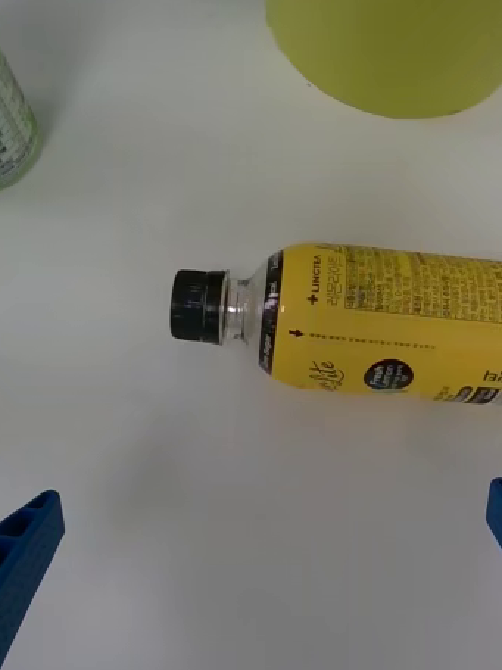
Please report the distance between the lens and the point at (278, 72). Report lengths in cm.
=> 32.4
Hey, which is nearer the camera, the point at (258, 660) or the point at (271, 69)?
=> point at (258, 660)
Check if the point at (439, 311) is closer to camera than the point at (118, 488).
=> yes
